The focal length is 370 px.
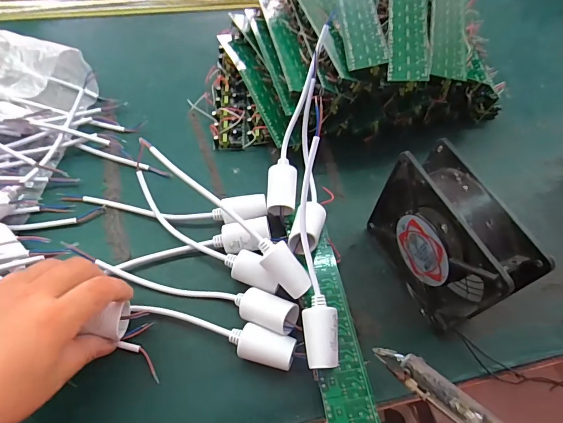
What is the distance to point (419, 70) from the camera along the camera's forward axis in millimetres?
335

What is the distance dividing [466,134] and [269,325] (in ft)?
1.138

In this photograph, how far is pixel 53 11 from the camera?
55.6cm

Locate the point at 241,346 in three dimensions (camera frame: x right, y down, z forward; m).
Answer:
(-0.031, 0.105, 0.287)

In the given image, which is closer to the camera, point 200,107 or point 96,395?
point 96,395

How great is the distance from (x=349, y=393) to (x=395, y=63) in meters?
0.289

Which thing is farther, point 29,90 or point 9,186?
point 29,90

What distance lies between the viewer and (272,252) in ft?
0.977

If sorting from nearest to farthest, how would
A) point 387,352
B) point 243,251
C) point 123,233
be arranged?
point 387,352 → point 243,251 → point 123,233

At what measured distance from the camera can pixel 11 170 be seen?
0.392 meters

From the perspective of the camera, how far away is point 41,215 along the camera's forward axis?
0.368 metres

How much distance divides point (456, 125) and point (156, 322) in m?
0.407

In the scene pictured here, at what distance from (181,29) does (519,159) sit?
485 millimetres

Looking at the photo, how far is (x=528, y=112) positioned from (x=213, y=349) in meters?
0.469

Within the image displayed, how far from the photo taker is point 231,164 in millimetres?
415

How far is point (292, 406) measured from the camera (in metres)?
0.289

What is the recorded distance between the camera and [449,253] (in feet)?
0.876

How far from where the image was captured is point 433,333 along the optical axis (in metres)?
0.320

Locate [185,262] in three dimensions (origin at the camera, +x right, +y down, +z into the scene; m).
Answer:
(-0.092, 0.049, 0.353)

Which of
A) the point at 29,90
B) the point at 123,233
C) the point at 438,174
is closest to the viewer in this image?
the point at 438,174

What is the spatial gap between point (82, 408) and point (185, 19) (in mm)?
513

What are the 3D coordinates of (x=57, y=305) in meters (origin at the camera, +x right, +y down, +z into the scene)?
(-0.145, 0.061, 0.240)

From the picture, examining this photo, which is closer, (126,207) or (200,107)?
(126,207)
